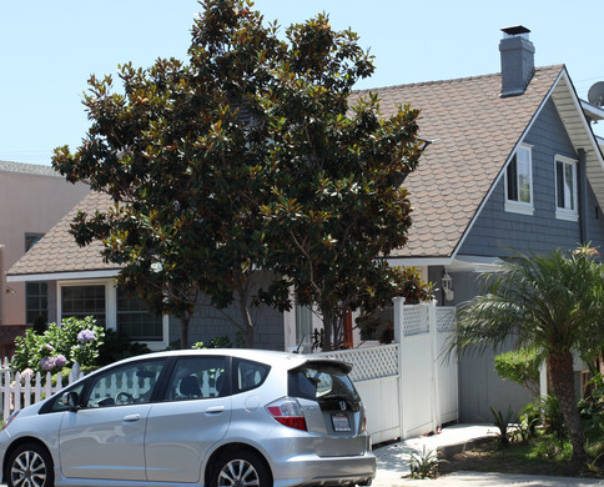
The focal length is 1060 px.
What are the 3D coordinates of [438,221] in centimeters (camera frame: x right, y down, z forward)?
(232, -37, 1797)

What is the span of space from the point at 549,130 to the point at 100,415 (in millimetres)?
14076

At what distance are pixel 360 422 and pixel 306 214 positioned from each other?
3577 millimetres

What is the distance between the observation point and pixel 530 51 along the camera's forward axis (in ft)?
72.5

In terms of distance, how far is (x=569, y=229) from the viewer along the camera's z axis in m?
22.9

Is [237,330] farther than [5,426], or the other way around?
[237,330]

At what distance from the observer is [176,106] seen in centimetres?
1490

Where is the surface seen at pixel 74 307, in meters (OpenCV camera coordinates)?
(-4.85, 1.37, 22.63)

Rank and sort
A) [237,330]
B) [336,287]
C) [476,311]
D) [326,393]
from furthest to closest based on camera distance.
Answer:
1. [237,330]
2. [336,287]
3. [476,311]
4. [326,393]

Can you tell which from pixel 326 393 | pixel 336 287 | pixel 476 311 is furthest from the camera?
pixel 336 287

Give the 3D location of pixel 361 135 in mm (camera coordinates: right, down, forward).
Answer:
(818, -1490, 14635)

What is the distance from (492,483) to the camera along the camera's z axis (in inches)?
450

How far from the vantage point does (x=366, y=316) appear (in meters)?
15.5

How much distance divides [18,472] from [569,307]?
6.25m

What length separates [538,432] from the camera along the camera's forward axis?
14050 millimetres

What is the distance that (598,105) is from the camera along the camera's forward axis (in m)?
25.2

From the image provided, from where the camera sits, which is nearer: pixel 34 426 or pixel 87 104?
pixel 34 426

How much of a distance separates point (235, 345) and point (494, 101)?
7442mm

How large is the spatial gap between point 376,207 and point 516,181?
22.3 ft

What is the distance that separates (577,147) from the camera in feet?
76.8

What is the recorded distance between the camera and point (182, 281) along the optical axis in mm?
14723

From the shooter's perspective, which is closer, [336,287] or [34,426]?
[34,426]

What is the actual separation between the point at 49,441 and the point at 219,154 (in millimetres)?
4685
